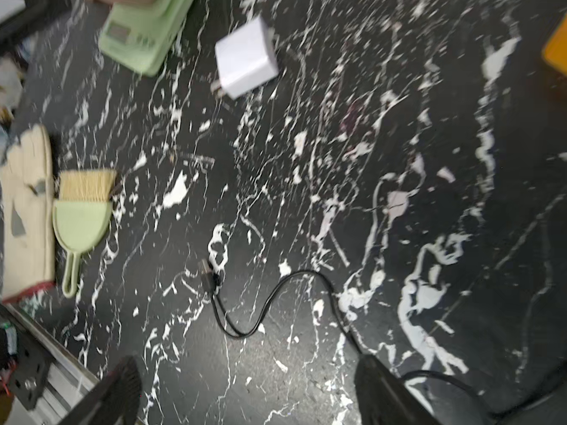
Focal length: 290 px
Q1. Is the white charger at (x=245, y=56) at a distance of less than 500 millimeters from the tips of the gripper fingers?
A1. yep

